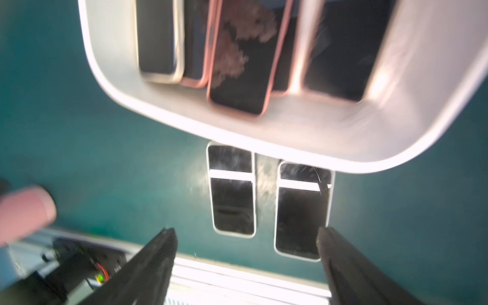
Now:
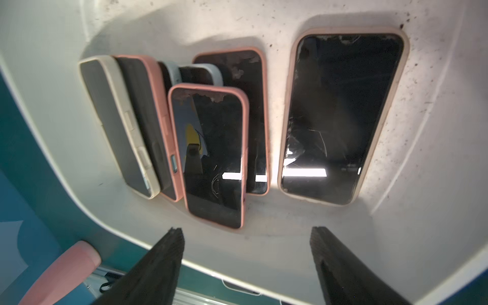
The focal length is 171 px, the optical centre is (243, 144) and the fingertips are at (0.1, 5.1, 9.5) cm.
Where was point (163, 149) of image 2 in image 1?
[204, 19]
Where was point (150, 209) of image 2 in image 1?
[165, 96]
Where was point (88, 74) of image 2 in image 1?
out of view
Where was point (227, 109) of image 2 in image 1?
out of view
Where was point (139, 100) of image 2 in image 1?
out of view
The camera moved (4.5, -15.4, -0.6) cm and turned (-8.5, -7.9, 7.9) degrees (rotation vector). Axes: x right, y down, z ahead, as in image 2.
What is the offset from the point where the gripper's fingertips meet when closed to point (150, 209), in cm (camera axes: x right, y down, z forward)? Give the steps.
Same point in image 1: (165, 96)
Lens distortion: small
Corrected for the turn = (165, 96) rotated by (8.5, 7.9, -7.9) degrees = (182, 81)
Disparity in y = 81 − 209 = -128 px
Pixels from centre = 81 − 144 = -63 px
Depth = (focal length × move down − pixels from centre × move ahead) / disparity = (171 × (-15.4) − (-63) × (-0.6)) / (-128) = (-2633.4 − 37.8) / (-128) = -2671.2 / (-128) = 20.9 cm
Right of the camera ≈ -11.4 cm
Down from the camera ≈ 7.4 cm
From the fingertips = (right, down, depth) − fingertips = (-11.4, 7.4, 20.9) − (0.1, 5.1, 9.5) = (-11.5, 2.3, 11.4) cm
Would closing now pinch that exact spot? no
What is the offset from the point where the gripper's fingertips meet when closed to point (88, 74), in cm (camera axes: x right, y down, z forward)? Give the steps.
Same point in image 1: out of view, so can't triangulate
Depth ≈ 17.3 cm
Right of the camera ≈ -15.8 cm
Down from the camera ≈ -6.5 cm
From the fingertips = (right, down, depth) − fingertips = (-15.8, -6.5, 17.3) − (0.1, 5.1, 9.5) = (-15.9, -11.6, 7.8) cm
Would closing now pinch that exact spot? no
